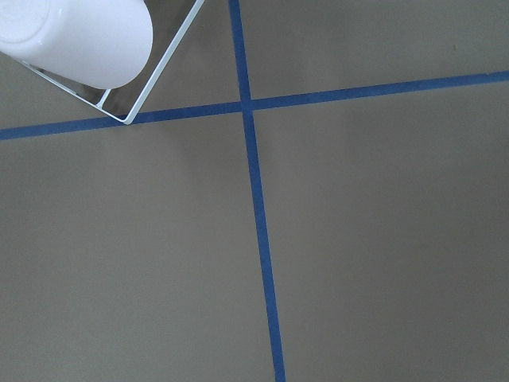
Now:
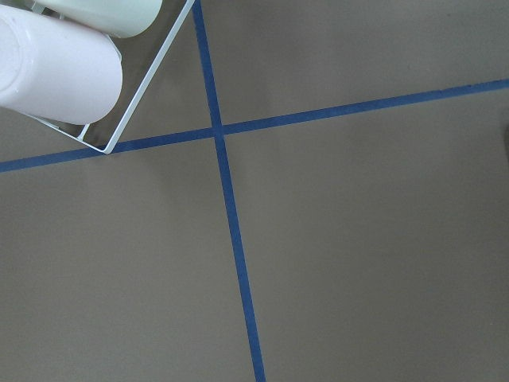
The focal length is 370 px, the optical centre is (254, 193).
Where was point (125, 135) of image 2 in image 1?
[147, 105]
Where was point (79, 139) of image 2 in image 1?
[98, 107]
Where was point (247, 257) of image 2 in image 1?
[271, 241]
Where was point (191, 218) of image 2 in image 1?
[213, 197]
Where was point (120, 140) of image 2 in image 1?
[141, 110]
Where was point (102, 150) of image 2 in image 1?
[123, 119]
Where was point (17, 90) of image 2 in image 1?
[41, 42]
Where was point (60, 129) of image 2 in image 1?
[77, 95]
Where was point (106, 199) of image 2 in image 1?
[125, 173]
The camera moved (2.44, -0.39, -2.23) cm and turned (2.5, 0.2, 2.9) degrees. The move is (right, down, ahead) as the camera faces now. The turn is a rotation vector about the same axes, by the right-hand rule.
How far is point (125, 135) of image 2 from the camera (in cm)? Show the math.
Same point in image 1: (147, 105)
Lens distortion: small
With the camera's turn undone = (147, 105) rotated by (-2.5, -0.2, -2.9) degrees = (143, 127)
Parallax in x = 143 - 125 = 18 px
Pixels from centre = 143 - 254 = -111 px
Depth = (focal length · move right - pixels from centre · move ahead) / parallax = (370 · 2.44 - (-111) · (-2.23)) / 18 = (902.8 - 247.53) / 18 = 655.27 / 18 = 36.4 cm
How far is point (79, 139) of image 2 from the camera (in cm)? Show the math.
Same point in image 1: (98, 107)
Lens distortion: small
With the camera's turn undone = (98, 107) rotated by (-2.5, -0.2, -2.9) degrees = (94, 132)
Parallax in x = 94 - 79 = 15 px
Pixels from centre = 94 - 254 = -160 px
Depth = (focal length · move right - pixels from centre · move ahead) / parallax = (370 · 2.44 - (-160) · (-2.23)) / 15 = (902.8 - 356.8) / 15 = 546 / 15 = 36.4 cm
